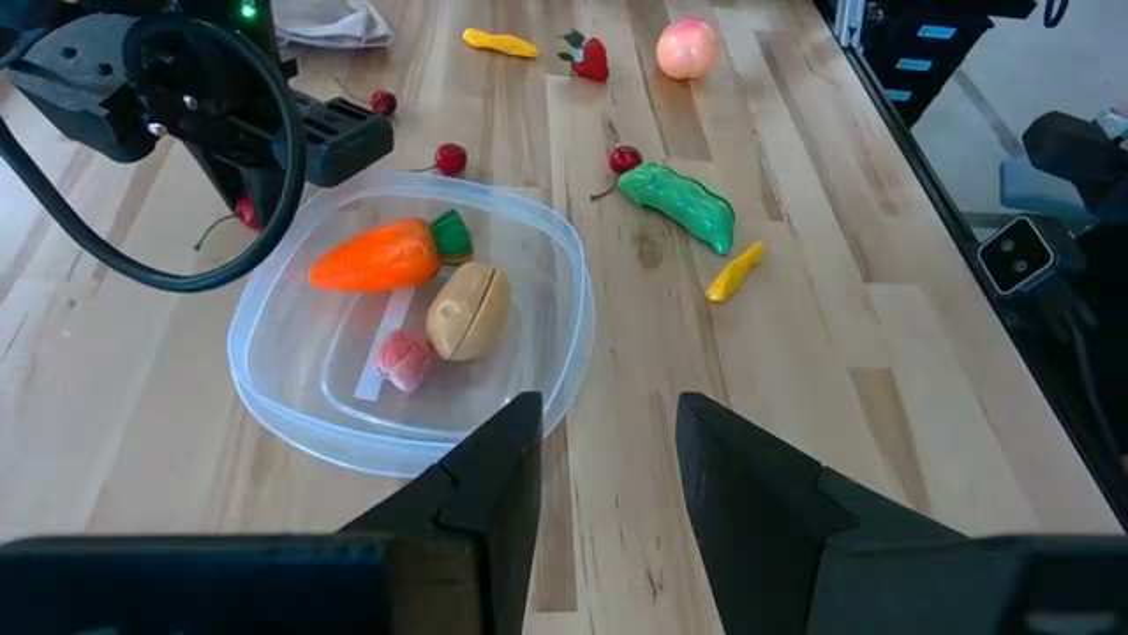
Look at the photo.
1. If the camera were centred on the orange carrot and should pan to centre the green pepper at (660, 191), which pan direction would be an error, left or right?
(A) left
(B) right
A
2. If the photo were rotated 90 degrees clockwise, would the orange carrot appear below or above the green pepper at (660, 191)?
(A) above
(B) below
A
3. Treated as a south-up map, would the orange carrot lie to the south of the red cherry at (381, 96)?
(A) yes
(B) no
B
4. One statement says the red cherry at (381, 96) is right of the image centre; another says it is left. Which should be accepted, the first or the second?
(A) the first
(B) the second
B
